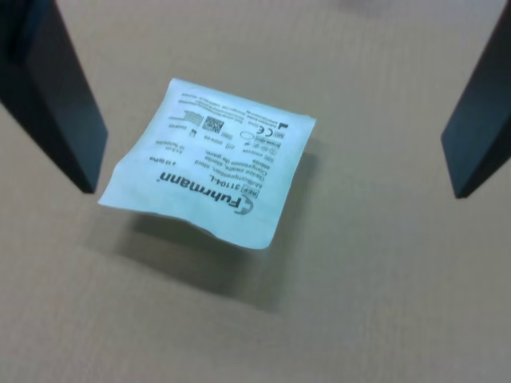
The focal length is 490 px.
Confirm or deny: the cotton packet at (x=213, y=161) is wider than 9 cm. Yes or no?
no
